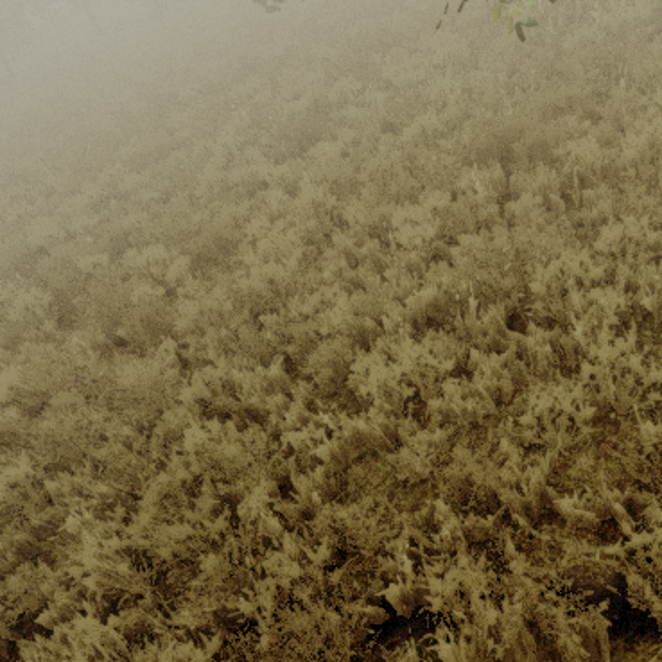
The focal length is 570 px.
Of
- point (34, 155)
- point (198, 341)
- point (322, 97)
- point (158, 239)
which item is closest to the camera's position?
point (198, 341)

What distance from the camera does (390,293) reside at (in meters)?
5.28

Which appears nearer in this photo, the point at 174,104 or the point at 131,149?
the point at 131,149

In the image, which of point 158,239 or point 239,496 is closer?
point 239,496

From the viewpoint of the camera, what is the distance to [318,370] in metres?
5.12

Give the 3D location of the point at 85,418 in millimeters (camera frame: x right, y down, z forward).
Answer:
(-2336, 865, 5628)

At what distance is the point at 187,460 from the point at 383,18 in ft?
42.3

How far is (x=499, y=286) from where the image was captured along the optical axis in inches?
185

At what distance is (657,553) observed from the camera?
285cm

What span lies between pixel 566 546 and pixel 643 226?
10.3 feet

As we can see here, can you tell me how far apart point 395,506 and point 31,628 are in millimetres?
2970

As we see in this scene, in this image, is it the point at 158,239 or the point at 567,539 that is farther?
the point at 158,239

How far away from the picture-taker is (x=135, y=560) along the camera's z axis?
4.51 m

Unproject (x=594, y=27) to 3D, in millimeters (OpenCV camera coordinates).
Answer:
(3718, -4210, 8182)

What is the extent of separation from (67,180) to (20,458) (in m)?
8.11

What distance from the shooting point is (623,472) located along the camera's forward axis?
3523 millimetres

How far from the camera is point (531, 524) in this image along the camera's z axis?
345 cm

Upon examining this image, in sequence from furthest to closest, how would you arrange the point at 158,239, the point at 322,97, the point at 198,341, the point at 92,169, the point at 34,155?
the point at 34,155 → the point at 92,169 → the point at 322,97 → the point at 158,239 → the point at 198,341

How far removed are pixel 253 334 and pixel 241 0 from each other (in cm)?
2211

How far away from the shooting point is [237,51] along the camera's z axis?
16.6 metres

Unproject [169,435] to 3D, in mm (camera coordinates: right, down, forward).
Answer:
(-1405, 934, 5104)

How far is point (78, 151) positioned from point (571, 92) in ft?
38.4

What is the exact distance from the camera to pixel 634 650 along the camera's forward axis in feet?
9.01
